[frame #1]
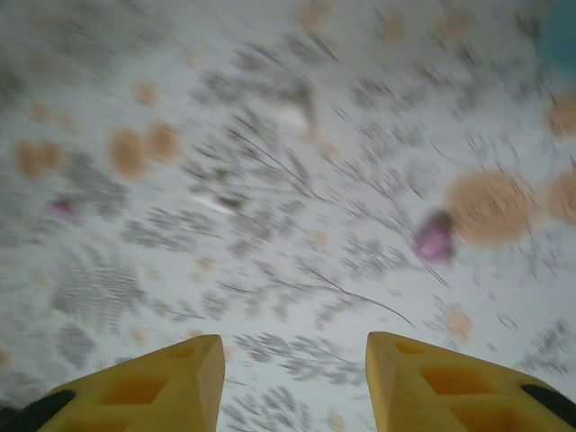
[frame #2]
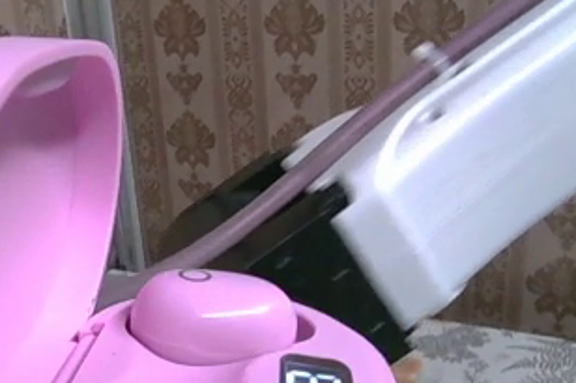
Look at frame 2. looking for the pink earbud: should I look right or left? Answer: left
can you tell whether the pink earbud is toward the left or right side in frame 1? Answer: right
